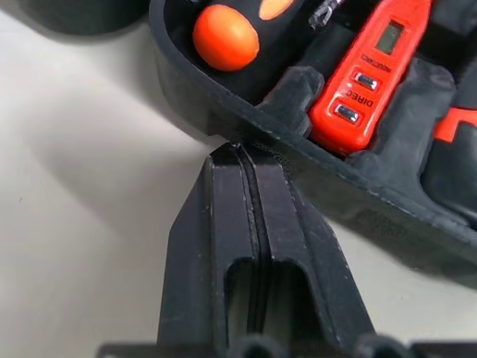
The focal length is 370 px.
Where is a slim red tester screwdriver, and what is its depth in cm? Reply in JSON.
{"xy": [348, 110], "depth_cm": 9.8}
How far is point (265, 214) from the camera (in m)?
0.065
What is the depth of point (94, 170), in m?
0.103
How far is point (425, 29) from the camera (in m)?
0.121
